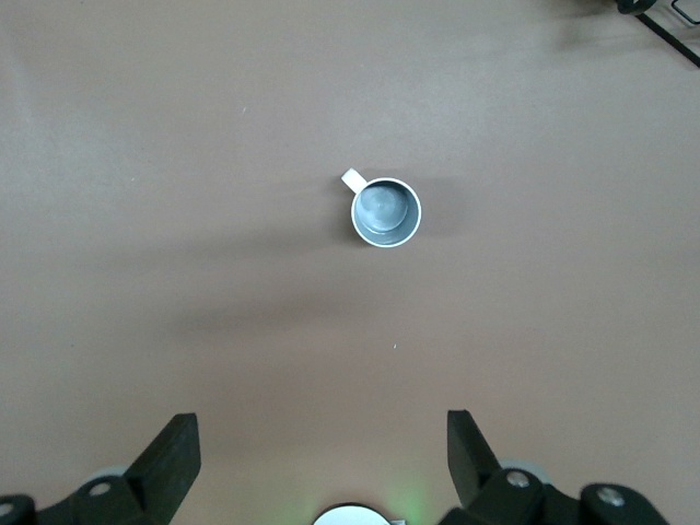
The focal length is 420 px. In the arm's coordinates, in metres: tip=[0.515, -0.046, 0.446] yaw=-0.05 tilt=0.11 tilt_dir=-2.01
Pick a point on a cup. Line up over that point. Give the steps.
Cup: at (385, 210)
Spot straight below the gripper: (354, 238)
Gap right in the image ≈ 0.044 m
Gap up in the image ≈ 0.039 m
Image right, in the arm's axes = (cos(yaw), sin(yaw)) = (cos(-0.05), sin(-0.05)) = (0.999, -0.050)
Image up, in the arm's axes = (-sin(yaw), cos(yaw)) = (0.050, 0.999)
Move = gap right * image right + gap up * image up = 0.044 * (0.999, -0.050) + 0.039 * (0.050, 0.999) = (0.046, 0.037) m
Target = tip + move = (0.515, -0.046) + (0.046, 0.037) = (0.561, -0.009) m
Length of the move = sqrt(0.046^2 + 0.037^2) = 0.059 m
Lined up already (within 0.02 m)? 0.059 >= 0.02, so no
